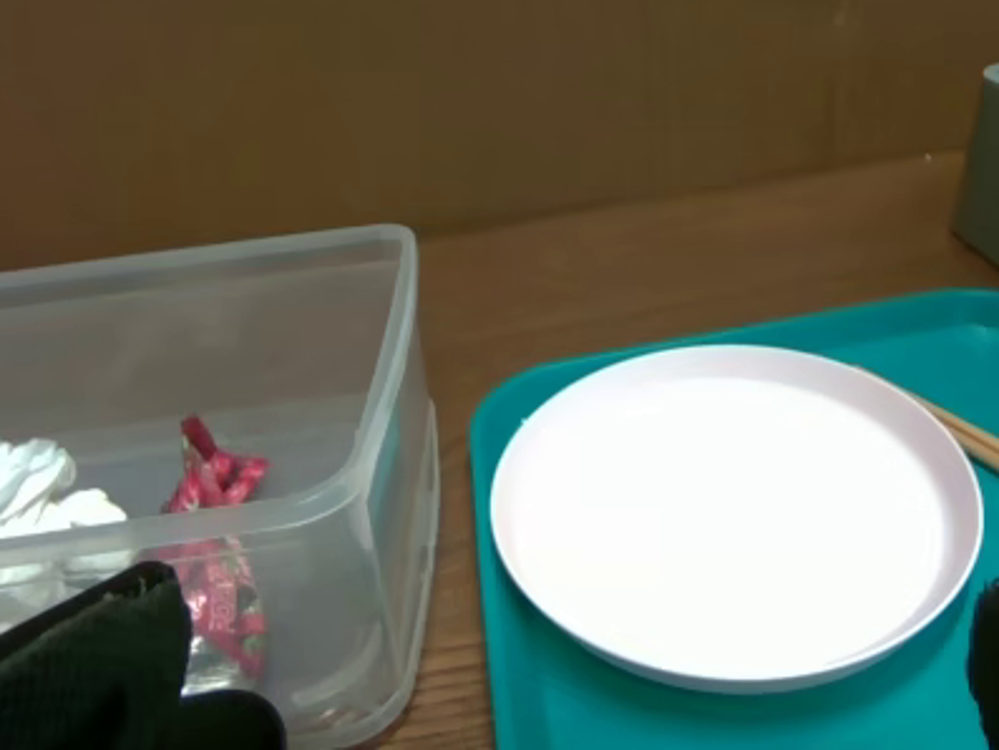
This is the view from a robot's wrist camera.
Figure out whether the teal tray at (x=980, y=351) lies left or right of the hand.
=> right
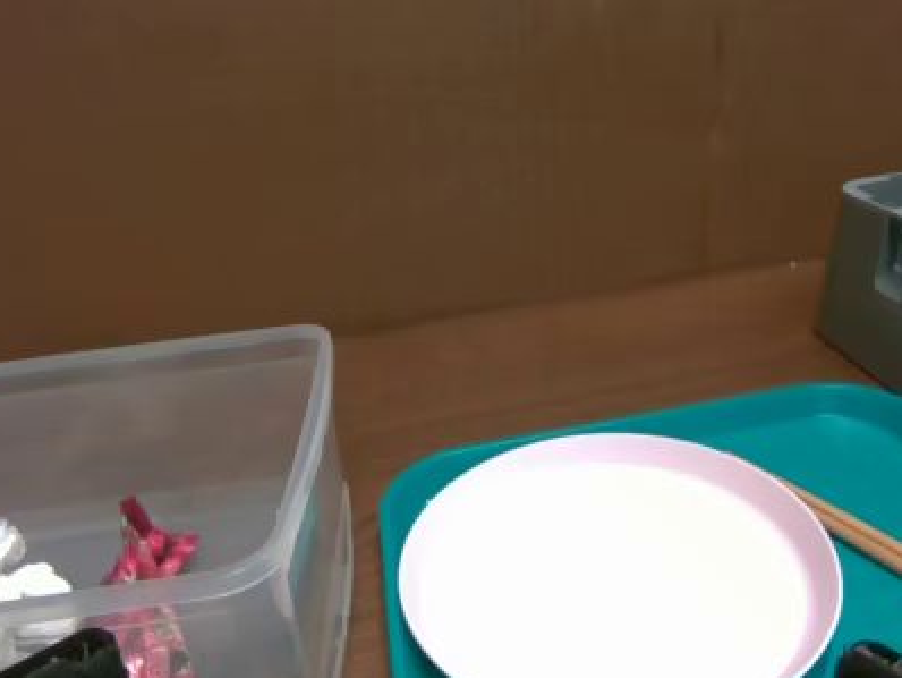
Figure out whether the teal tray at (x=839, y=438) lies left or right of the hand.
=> right
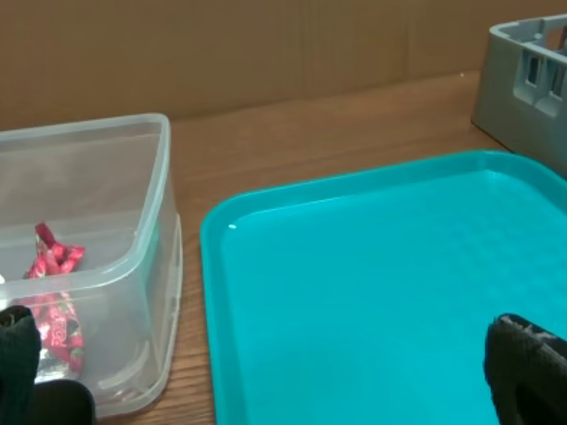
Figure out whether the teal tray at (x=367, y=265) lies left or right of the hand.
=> right
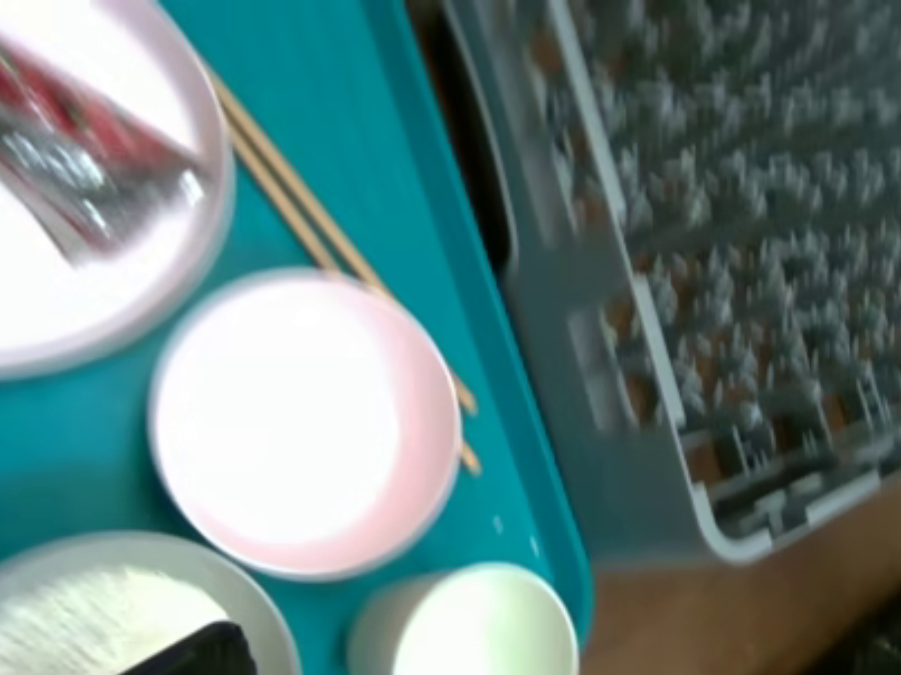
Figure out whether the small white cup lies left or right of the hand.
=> left
